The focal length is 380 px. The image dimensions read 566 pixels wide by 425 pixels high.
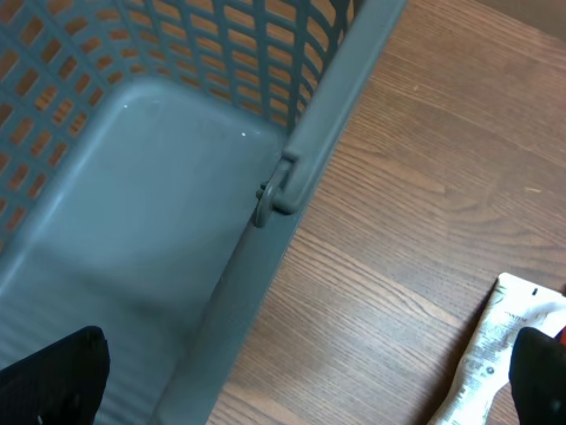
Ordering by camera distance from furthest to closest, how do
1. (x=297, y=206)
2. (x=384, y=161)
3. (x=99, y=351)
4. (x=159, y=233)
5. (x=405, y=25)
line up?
(x=405, y=25) > (x=384, y=161) > (x=159, y=233) > (x=297, y=206) > (x=99, y=351)

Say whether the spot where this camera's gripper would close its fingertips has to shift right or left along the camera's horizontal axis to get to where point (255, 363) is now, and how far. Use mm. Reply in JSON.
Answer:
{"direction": "left", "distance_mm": 32}

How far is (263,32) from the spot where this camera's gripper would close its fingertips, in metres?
0.264

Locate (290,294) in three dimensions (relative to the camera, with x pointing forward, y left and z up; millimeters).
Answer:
(399, -9, -85)

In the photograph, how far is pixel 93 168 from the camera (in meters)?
0.417

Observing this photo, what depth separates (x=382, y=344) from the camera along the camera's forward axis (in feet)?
1.252

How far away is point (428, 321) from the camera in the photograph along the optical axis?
15.14 inches

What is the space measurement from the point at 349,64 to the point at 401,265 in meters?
0.295

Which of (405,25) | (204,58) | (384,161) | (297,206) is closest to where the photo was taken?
(297,206)

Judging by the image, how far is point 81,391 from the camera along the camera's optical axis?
8.6 cm

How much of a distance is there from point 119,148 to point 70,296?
0.159 m

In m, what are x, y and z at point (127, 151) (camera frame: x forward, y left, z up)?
(0.420, 0.166, 0.065)

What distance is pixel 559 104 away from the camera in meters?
0.442

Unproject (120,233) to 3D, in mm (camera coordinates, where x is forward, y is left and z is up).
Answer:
(399, 164, -21)

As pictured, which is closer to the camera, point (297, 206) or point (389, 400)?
point (297, 206)

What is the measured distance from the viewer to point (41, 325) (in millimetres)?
378

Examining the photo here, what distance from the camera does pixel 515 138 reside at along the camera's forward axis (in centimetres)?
43.3

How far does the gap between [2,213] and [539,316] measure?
1.662 ft

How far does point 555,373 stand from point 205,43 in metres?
0.352

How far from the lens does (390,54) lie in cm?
47.0

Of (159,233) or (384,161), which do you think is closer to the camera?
(159,233)

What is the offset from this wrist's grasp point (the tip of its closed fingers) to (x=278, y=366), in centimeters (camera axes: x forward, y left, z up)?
(28.7, 0.8, -11.9)

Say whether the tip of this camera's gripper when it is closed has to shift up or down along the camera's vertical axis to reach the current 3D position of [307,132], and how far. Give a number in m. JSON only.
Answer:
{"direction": "up", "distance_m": 0.063}

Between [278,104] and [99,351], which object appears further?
[278,104]

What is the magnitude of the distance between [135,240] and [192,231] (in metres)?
0.059

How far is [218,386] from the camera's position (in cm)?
12.5

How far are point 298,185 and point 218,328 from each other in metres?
0.055
